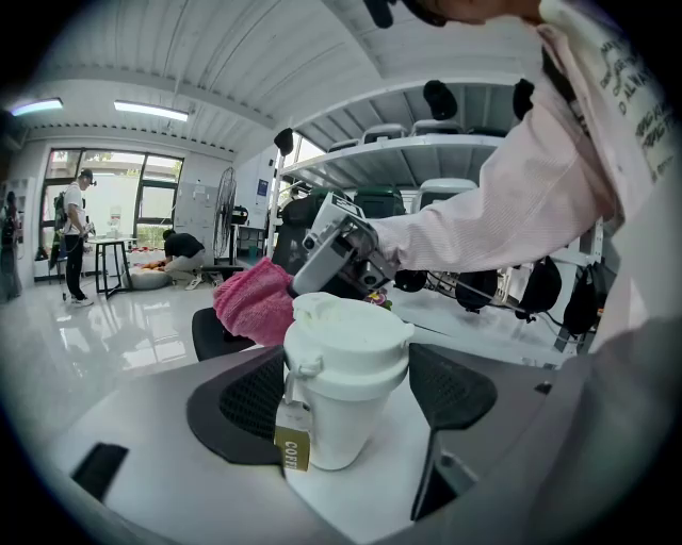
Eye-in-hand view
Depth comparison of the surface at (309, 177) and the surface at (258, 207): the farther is the surface at (258, 207).
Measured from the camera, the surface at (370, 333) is eight centimetres away.
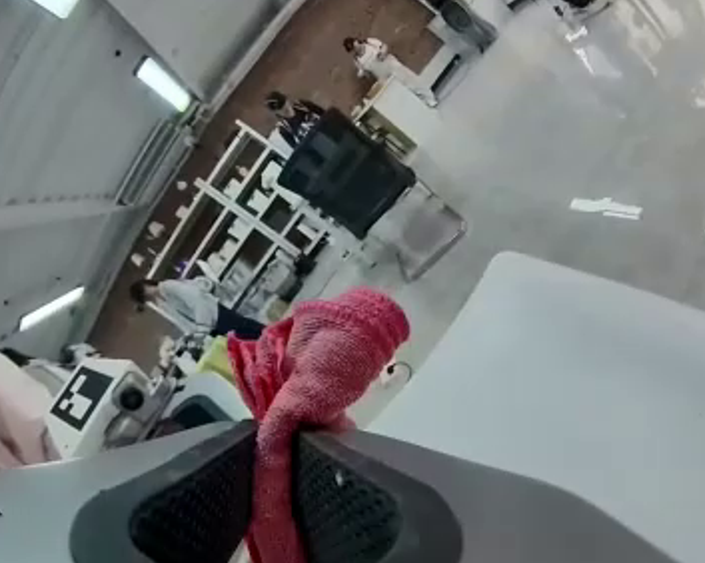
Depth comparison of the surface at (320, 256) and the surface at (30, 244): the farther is the surface at (320, 256).
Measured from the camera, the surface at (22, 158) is one hundred forty-three centimetres away.
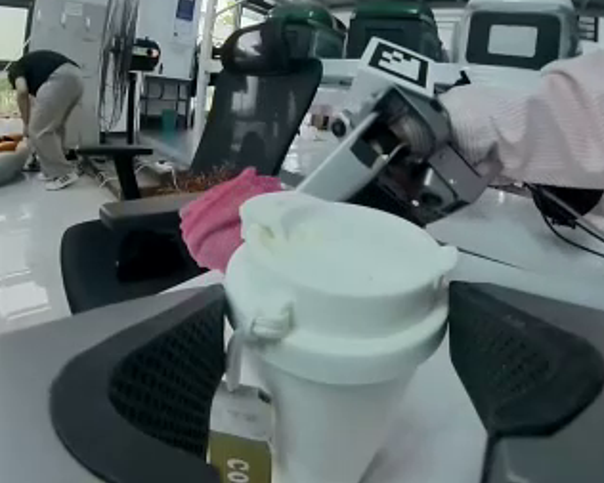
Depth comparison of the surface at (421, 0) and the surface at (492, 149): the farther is the surface at (421, 0).
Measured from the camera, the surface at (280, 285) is nine centimetres away.
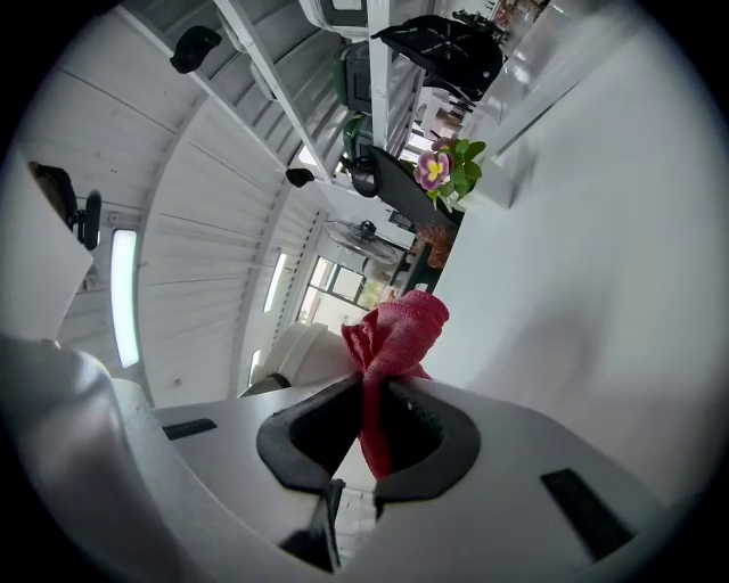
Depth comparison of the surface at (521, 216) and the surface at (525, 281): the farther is the surface at (521, 216).
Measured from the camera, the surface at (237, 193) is one hundred seventy-six centimetres away.
